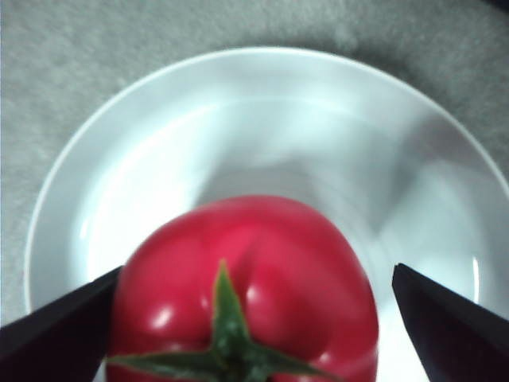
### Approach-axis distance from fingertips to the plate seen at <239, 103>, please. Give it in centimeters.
About 3.0 cm, forward only.

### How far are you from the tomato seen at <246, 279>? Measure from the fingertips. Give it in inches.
The fingertips are 1.9 in from the tomato seen at <246, 279>.

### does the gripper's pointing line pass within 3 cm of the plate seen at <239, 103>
no

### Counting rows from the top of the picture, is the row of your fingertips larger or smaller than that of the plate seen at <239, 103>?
The row number is larger for the fingertips.

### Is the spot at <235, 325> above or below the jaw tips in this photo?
In the photo, the spot at <235, 325> is below the jaw tips.

